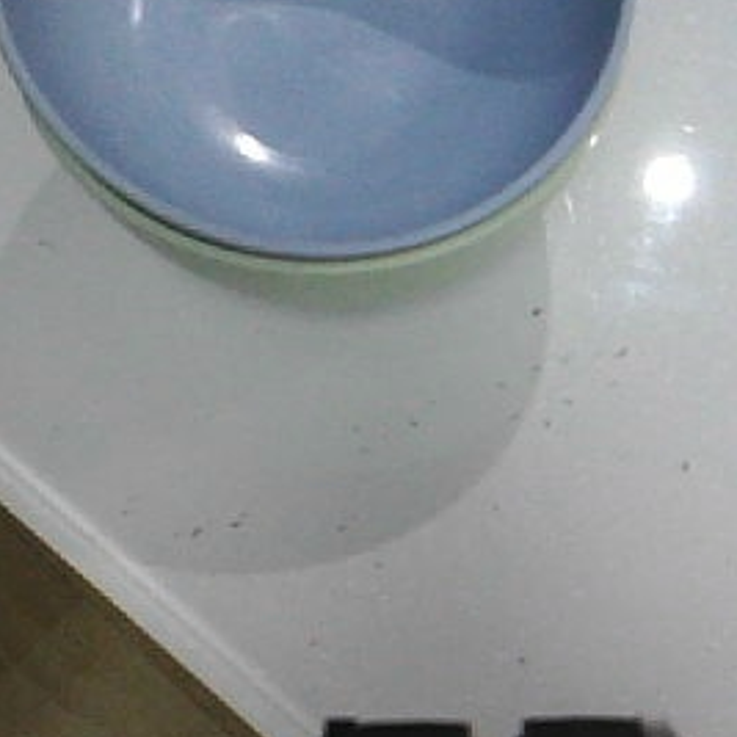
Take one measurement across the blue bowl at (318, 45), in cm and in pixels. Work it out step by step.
True span: about 12.6 cm
Edges: (1, 45), (619, 45)
Span in the image = 619 - 1 = 618 px
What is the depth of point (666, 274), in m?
0.344
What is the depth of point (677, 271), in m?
0.344
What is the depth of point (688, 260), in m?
0.345
